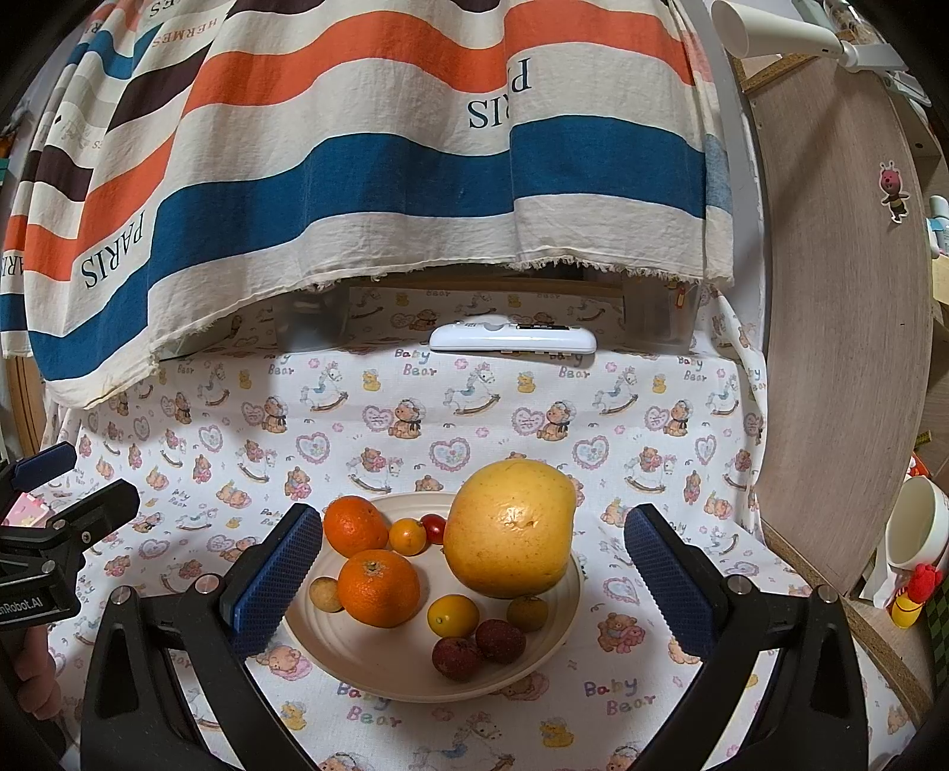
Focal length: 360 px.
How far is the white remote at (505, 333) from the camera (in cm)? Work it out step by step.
Actual size ≈ 13.7 cm
Edge pixels: (431, 332), (594, 336)
Apparent size = √((594 − 431)² + (336 − 332)²) = 163 px
Depth = focal length × actual size / apparent size = 360 × 13.7 / 163 = 30.3 cm
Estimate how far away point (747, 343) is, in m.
0.29
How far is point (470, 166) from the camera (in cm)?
29.4
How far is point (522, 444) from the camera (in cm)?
32.3
